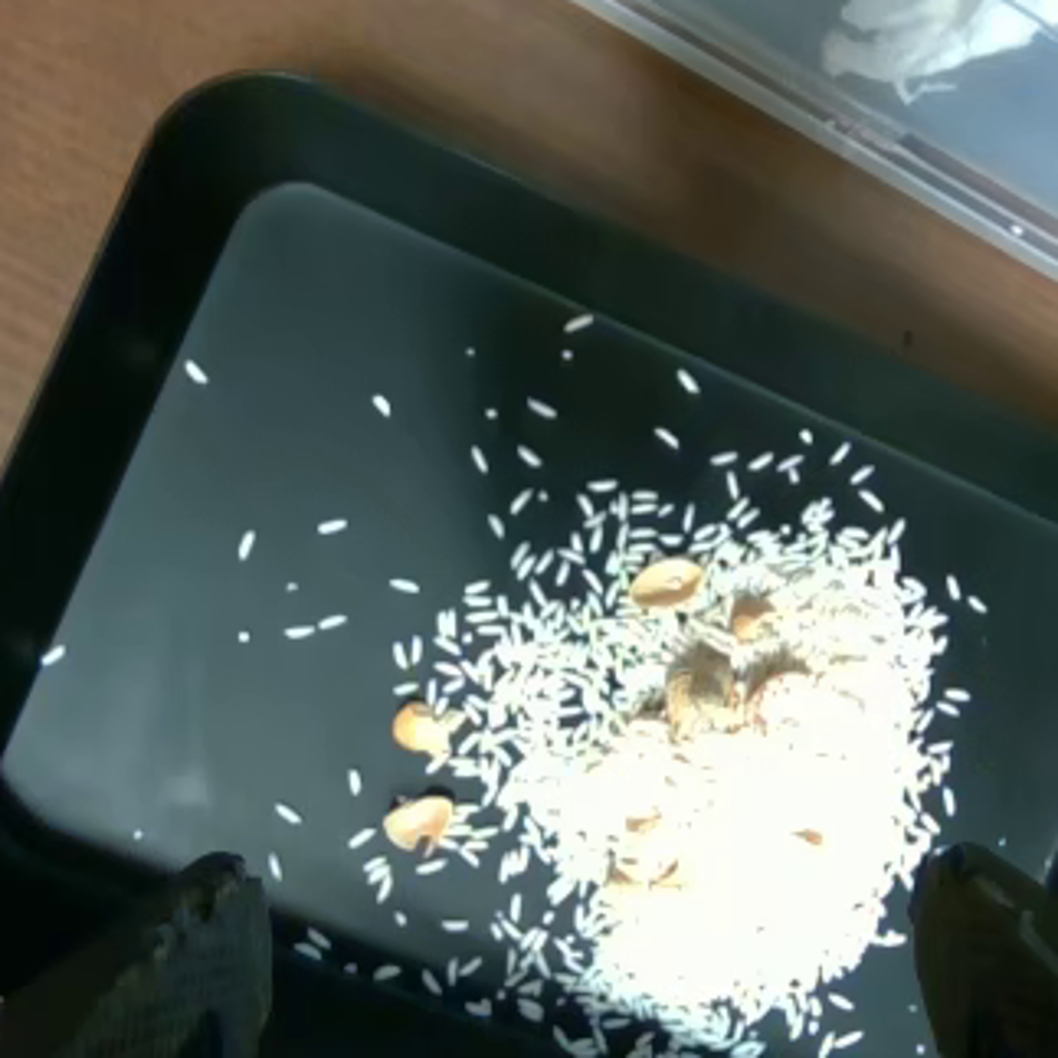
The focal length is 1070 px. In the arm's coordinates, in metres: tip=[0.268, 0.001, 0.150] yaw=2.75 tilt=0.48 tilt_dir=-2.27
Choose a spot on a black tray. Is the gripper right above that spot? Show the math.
Black tray: at (96, 768)
Where the gripper would land: (472, 673)
Offset right in the picture ~ -0.085 m
Offset up in the picture ~ -0.022 m
Picture right, in the arm's axes = (cos(yaw), sin(yaw)) = (cos(2.75), sin(2.75)) = (-0.924, 0.382)
Picture up, in the arm's axes = (-sin(yaw), cos(yaw)) = (-0.382, -0.924)
Move = offset right * picture right + offset up * picture up = -0.085 * (-0.924, 0.382) + (-0.022) * (-0.382, -0.924) = (0.087, -0.012) m
Goal = tip + move = (0.268, 0.001) + (0.087, -0.012) = (0.355, -0.011) m
Distance to move = sqrt(0.087**2 + (-0.012)**2) = 0.088 m
Lined up (within 0.02 m)? 0.088 >= 0.02, so no
